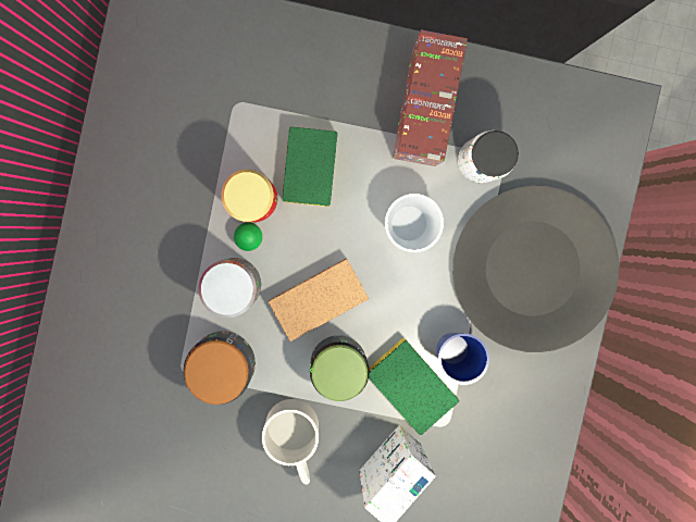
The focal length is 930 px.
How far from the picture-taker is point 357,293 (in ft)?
4.167

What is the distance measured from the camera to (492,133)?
1.180 m

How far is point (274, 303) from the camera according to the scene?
1.267m

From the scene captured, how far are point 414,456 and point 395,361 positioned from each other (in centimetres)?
15.9

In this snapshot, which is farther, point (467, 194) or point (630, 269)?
point (630, 269)

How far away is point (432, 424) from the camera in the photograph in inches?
50.14

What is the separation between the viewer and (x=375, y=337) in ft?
4.286

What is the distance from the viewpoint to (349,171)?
129.8cm

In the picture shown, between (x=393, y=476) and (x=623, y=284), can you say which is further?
(x=623, y=284)

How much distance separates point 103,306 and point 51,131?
0.824 ft

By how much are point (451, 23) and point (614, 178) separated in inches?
27.47

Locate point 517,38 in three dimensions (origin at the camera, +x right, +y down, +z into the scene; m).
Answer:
(0.341, -0.448, 1.888)

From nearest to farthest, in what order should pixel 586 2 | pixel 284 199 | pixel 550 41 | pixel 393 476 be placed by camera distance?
pixel 393 476 → pixel 284 199 → pixel 586 2 → pixel 550 41

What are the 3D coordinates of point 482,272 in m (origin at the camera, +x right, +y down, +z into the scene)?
(0.187, 0.016, 1.301)

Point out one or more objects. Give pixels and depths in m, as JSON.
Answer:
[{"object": "sponge", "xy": [309, 166], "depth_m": 1.262}, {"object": "box", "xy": [430, 98], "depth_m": 1.196}, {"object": "can", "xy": [249, 196], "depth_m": 1.174}]

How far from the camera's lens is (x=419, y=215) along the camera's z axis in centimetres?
129.8

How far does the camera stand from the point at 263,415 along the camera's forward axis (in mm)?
1306

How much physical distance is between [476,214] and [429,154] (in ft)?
0.435
